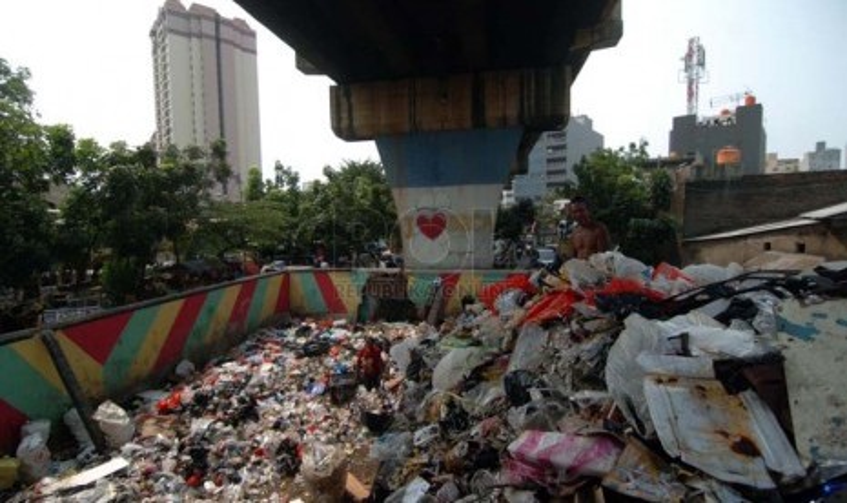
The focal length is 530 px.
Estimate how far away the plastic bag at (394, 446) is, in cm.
397.1
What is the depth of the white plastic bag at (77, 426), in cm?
456.6
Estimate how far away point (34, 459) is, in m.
3.99
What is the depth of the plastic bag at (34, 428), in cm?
426.2
